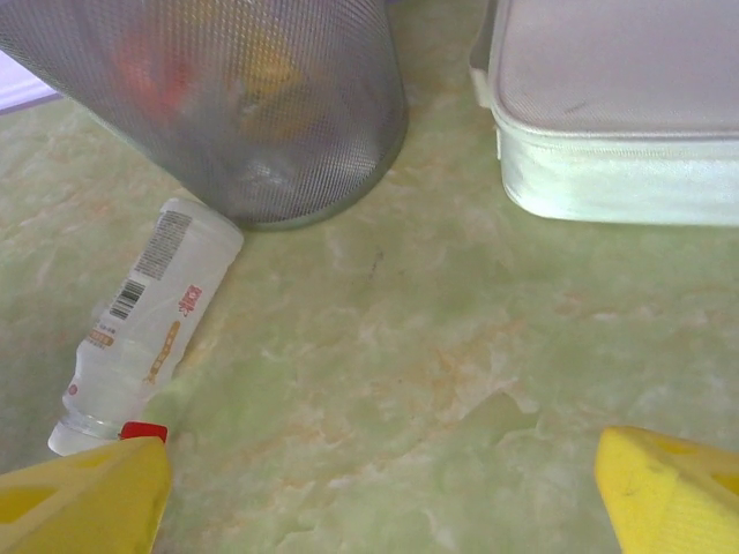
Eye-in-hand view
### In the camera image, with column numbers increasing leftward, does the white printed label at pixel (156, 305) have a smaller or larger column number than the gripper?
larger

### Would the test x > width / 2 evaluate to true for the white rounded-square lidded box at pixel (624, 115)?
yes

